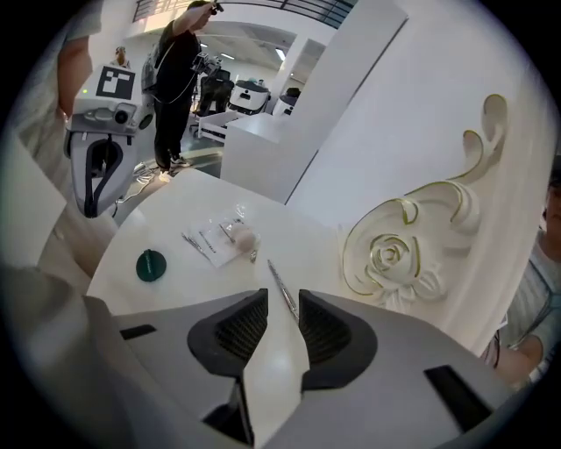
Find a white tabletop and give the pixel. Write "unknown" for anything that's not in the picture.
=> <175, 205>
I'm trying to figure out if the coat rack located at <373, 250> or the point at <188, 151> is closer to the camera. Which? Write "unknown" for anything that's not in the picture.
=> unknown
is there a thin silver stick here
Return a boolean.
=> true
Say the depth of the point at <271, 144>. I need it in m. Number only.
=> 0.773
